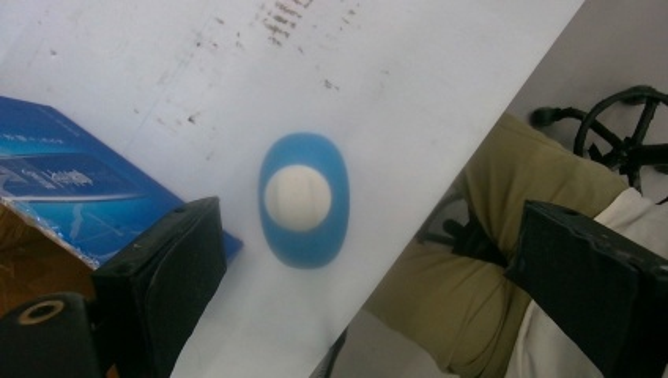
**Question:** As seen in the photo, which lies farther from the camera: point (92,35) or point (118,323)?
**Answer:** point (92,35)

**Question:** distance from camera to point (319,240), in cm? Just the number.
**Answer:** 18.7

**Question:** Check whether the camera can see a blue box.
**Answer:** yes

